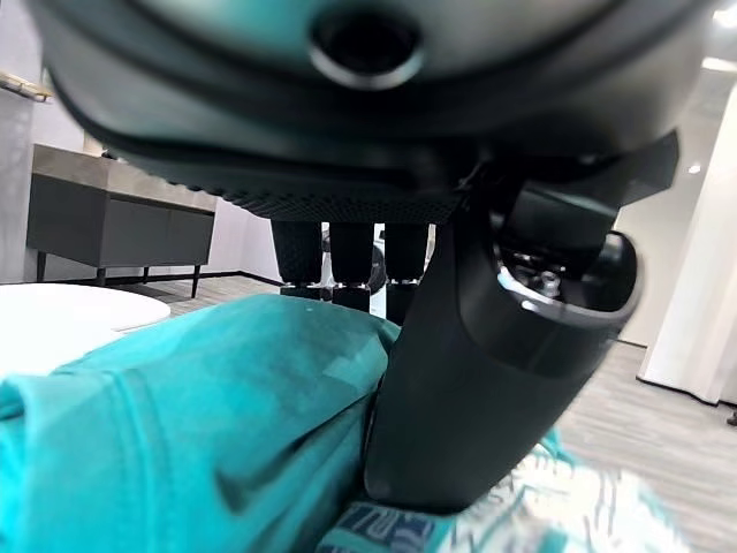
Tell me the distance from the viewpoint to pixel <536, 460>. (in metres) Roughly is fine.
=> About 0.11m
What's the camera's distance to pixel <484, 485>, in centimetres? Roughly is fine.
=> About 8cm
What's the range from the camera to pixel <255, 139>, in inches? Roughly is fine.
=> About 2in
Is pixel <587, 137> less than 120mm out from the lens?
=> Yes
